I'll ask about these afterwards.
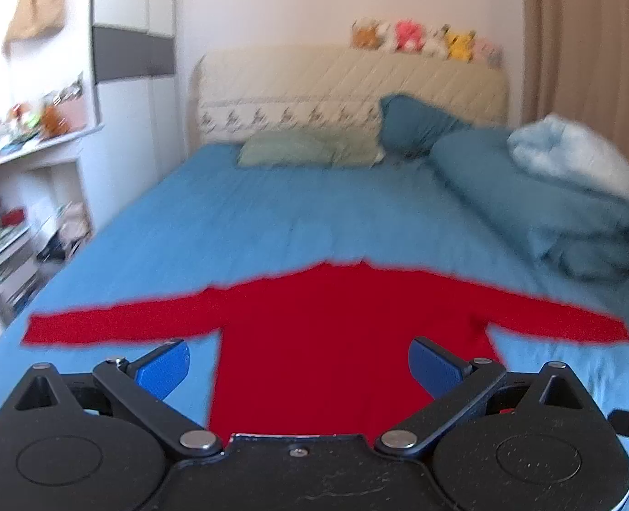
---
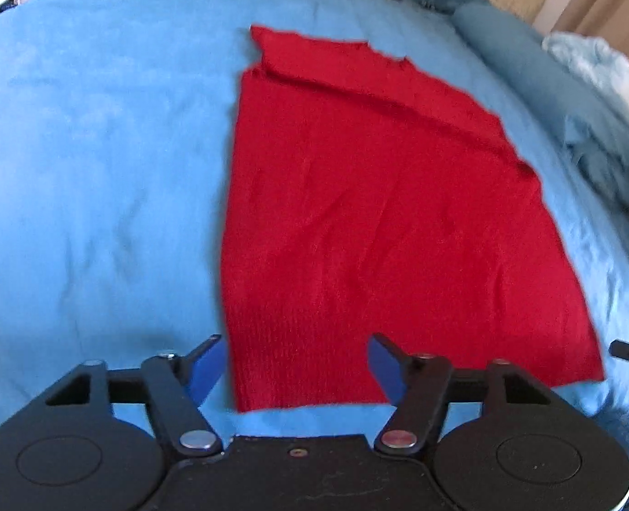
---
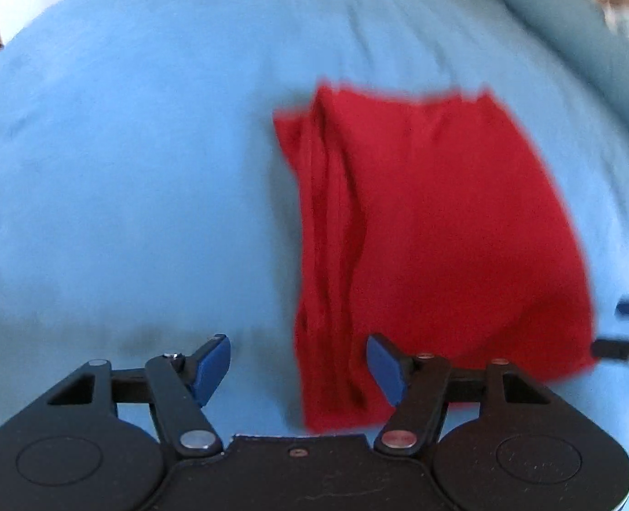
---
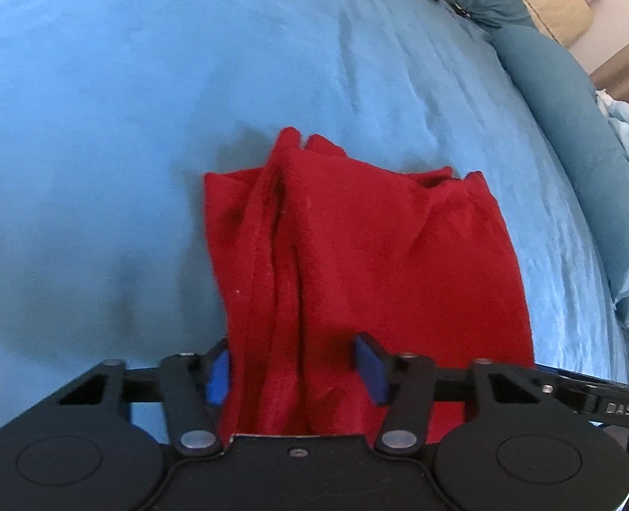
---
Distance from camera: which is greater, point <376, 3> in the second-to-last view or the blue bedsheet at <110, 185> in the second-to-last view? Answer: point <376, 3> in the second-to-last view
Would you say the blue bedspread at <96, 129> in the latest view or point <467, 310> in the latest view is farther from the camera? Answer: point <467, 310> in the latest view
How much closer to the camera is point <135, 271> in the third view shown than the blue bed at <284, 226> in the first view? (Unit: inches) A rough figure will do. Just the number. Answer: 29
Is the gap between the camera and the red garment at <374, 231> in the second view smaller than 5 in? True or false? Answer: false
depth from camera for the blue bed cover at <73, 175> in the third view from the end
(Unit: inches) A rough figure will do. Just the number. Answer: 8
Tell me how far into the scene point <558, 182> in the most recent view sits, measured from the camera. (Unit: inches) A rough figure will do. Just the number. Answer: 21
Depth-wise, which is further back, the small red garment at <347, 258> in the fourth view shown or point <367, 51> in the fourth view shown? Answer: point <367, 51> in the fourth view shown
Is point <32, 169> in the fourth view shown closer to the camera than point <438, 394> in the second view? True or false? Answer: false
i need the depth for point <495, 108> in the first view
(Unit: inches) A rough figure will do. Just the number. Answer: 63
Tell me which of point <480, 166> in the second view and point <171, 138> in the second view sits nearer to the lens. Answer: point <171, 138> in the second view
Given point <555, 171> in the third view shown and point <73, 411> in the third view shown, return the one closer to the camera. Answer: point <73, 411> in the third view shown
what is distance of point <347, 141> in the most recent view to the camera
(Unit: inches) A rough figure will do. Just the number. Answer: 9
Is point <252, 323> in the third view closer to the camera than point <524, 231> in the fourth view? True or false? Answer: true
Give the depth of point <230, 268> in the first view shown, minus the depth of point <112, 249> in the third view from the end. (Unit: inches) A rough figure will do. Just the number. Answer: 21
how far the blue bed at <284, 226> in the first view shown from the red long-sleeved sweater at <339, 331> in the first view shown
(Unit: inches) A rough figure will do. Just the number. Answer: 17
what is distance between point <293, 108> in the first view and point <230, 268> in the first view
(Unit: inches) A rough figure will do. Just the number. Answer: 50
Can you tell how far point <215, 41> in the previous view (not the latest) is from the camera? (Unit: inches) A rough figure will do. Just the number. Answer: 12
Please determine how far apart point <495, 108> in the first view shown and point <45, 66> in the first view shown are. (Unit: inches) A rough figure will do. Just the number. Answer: 85
